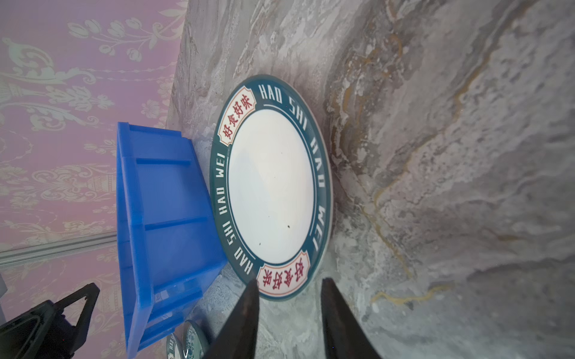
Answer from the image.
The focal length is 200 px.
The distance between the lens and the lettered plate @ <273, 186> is 18 centimetres.
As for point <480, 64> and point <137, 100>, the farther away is point <137, 100>.
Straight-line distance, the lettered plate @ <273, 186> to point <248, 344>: 12 centimetres.
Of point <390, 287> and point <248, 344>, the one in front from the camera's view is point <248, 344>.
